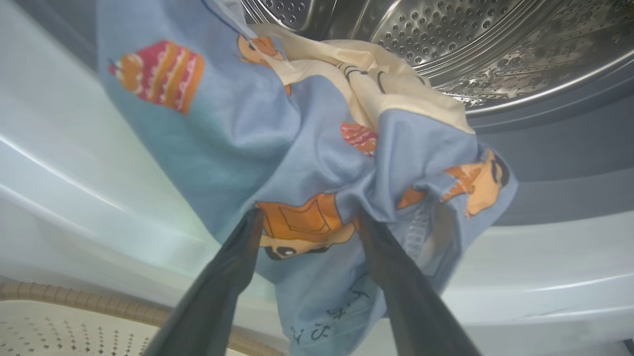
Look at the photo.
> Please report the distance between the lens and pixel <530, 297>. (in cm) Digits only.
11.9
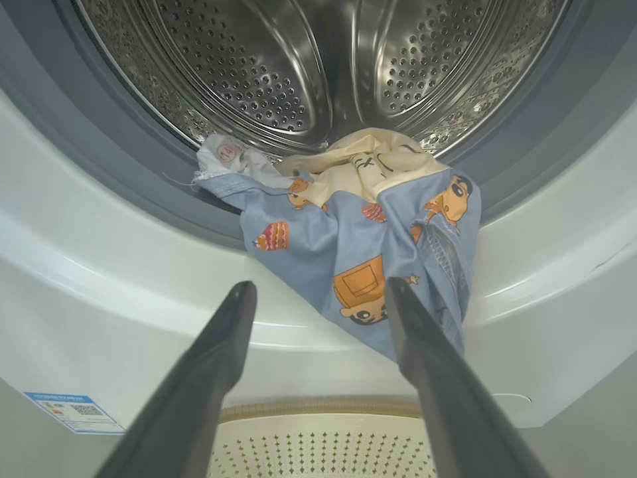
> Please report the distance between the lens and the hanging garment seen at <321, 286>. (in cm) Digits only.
19.9
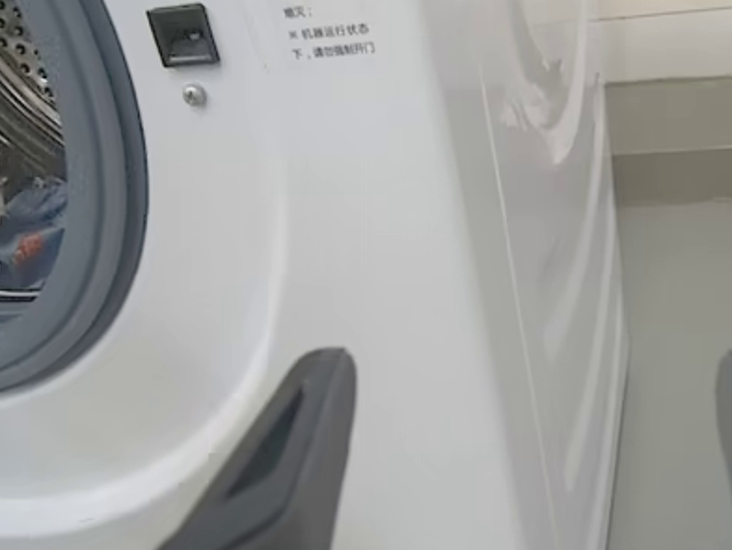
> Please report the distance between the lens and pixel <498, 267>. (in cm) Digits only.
34.8
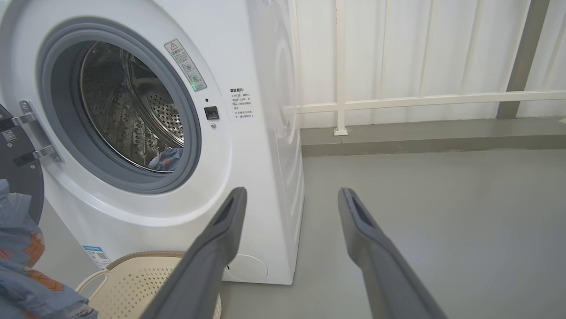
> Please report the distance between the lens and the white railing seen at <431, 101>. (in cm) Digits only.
100.6
